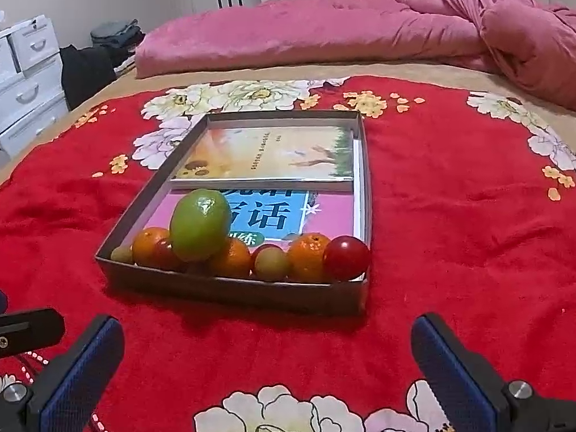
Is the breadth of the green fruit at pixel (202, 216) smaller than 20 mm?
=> no
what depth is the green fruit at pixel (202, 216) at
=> 236 mm
